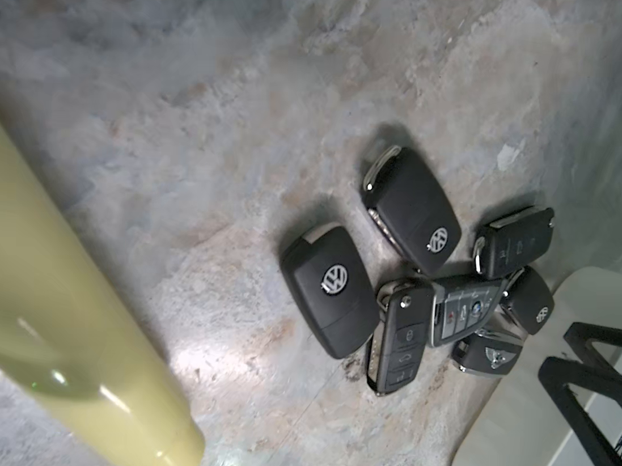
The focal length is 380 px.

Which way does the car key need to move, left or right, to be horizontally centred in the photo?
left
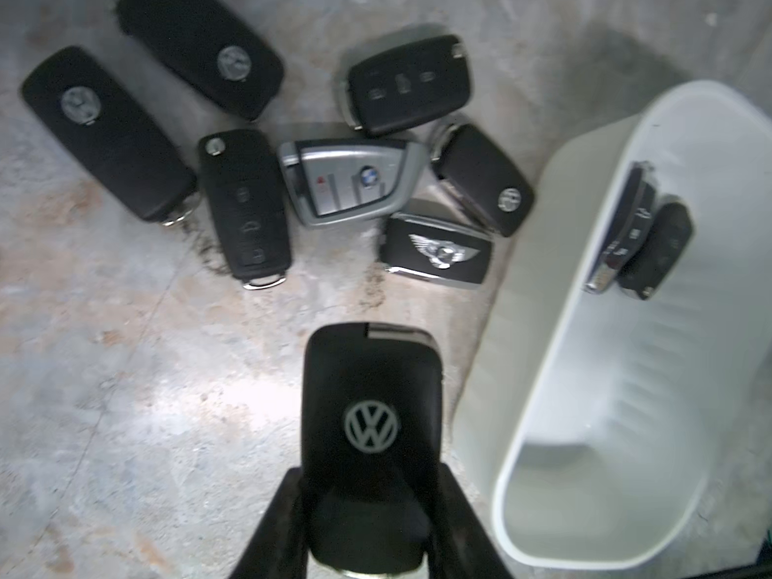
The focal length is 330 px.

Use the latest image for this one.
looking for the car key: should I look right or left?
left
